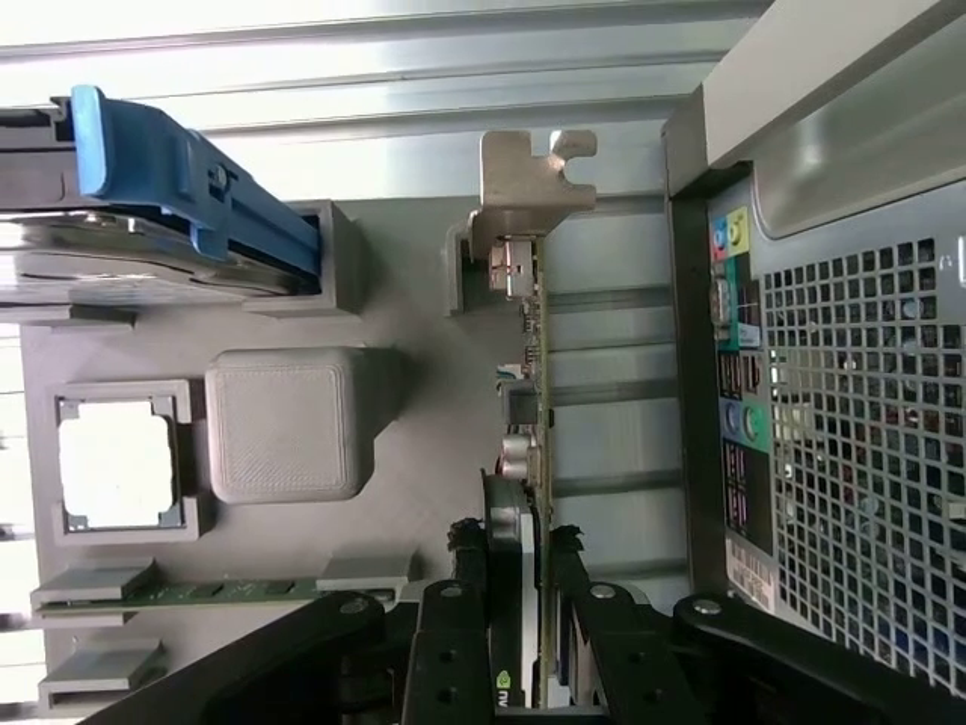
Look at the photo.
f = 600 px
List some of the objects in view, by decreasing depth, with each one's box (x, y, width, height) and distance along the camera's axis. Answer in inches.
1. hard drive: [0, 210, 308, 98]; 4.4 in
2. gray rounded box: [205, 347, 195, 157]; 4.3 in

